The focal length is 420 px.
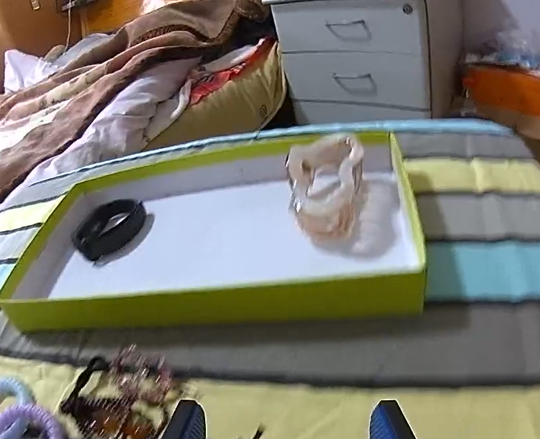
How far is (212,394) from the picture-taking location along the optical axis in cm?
19.0

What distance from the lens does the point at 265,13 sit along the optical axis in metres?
1.045

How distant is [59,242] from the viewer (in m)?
0.323

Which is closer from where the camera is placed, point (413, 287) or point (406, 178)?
point (413, 287)

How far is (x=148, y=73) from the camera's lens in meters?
0.900

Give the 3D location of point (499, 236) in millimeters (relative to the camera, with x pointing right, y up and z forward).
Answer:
(144, -5, 236)

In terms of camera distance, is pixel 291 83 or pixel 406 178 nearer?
pixel 406 178

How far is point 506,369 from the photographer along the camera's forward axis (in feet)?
0.538

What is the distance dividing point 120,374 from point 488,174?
0.290m

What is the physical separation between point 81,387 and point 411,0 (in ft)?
2.984

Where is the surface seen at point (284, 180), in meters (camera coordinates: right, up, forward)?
(0.012, 0.031, 0.331)

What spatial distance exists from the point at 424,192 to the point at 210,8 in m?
1.080

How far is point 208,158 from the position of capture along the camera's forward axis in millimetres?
334

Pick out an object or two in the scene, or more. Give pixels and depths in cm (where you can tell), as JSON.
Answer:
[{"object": "black band", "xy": [109, 228]}, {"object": "lime-rimmed tray", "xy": [220, 308], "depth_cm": 21.3}]

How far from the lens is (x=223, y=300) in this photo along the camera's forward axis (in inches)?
8.23

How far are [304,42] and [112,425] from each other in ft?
3.249

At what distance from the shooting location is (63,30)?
1925 millimetres

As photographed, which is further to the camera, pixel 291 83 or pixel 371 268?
pixel 291 83
